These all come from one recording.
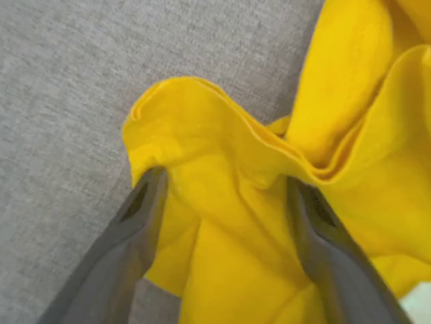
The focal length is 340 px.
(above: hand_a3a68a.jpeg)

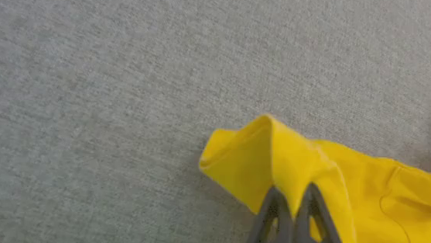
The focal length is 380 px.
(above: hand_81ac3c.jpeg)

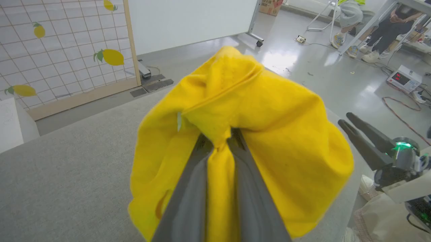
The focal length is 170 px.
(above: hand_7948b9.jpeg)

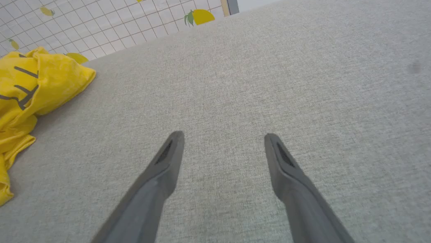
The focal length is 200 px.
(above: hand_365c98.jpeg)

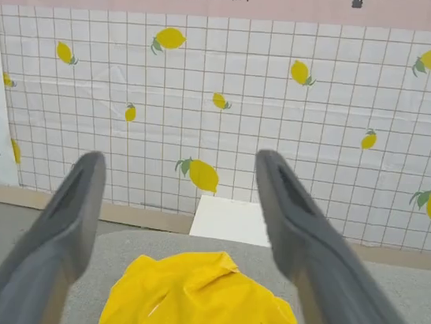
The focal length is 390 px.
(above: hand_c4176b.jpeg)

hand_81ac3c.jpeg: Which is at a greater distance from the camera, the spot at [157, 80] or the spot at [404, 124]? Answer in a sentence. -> I think the spot at [404, 124].
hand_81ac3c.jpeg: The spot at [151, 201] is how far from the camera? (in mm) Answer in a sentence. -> It's roughly 129 mm from the lens.
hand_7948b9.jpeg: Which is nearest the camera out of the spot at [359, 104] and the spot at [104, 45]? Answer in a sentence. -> The spot at [104, 45] is closest.
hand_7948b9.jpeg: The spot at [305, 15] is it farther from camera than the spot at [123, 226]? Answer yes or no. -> Yes.
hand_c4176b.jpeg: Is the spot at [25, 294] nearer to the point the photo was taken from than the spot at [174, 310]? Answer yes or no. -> Yes.
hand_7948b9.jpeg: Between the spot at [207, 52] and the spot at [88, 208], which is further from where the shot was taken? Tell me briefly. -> The spot at [207, 52], I'd say.
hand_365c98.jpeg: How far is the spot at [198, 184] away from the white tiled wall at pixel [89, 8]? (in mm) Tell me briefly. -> Looks like 886 mm.
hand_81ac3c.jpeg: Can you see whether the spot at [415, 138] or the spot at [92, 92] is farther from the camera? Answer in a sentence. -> It would be the spot at [415, 138].
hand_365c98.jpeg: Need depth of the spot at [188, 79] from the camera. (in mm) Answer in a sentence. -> Its depth is about 218 mm.
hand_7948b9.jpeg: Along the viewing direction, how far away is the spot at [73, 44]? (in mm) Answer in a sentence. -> The spot at [73, 44] sits about 572 mm away.
